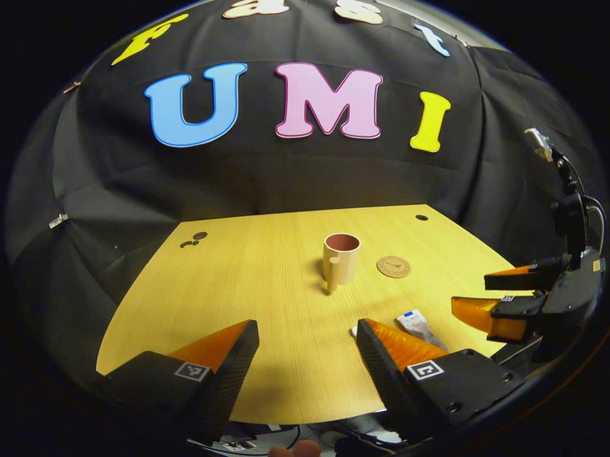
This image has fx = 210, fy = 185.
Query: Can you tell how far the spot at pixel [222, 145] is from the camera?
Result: About 22.4 inches
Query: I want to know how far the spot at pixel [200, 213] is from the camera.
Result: About 27.8 inches
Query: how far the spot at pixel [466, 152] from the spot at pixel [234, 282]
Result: About 42.9 inches
